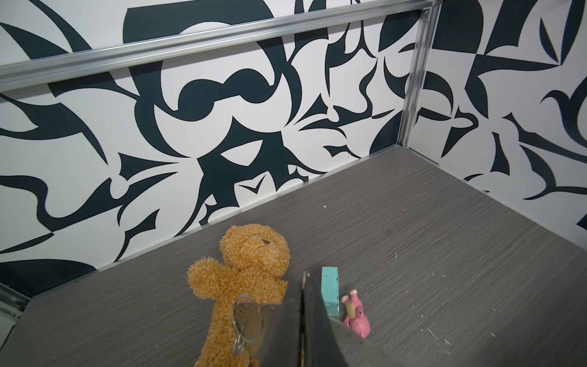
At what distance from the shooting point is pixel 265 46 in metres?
0.469

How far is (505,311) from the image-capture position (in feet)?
1.176

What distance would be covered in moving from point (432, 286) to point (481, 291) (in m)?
0.085

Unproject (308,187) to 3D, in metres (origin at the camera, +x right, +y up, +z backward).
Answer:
(0.023, -0.035, -0.663)

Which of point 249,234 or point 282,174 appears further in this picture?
point 282,174

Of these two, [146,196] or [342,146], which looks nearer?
[146,196]

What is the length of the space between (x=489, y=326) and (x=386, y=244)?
19.9cm

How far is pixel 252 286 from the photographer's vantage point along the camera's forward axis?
1.137ft

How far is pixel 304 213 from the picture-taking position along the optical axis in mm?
581

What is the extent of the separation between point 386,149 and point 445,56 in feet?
1.034

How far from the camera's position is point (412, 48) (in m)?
0.647

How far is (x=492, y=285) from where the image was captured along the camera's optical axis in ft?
1.279

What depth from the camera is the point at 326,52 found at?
537 mm

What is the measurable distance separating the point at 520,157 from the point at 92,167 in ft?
3.302

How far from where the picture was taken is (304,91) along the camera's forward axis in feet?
1.852

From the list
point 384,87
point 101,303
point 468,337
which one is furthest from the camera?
point 384,87

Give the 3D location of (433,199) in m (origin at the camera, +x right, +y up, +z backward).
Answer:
(0.364, -0.064, -0.565)
